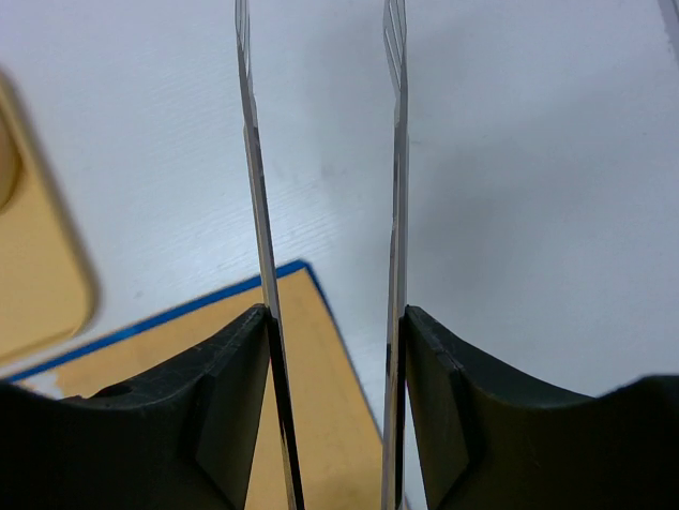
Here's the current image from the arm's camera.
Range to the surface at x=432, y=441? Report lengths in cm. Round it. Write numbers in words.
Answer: ten centimetres
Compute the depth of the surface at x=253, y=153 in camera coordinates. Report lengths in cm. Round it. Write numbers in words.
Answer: thirty centimetres
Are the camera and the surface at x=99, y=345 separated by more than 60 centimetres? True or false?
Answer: false
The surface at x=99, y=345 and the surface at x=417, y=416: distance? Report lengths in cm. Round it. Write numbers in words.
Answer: twenty-nine centimetres
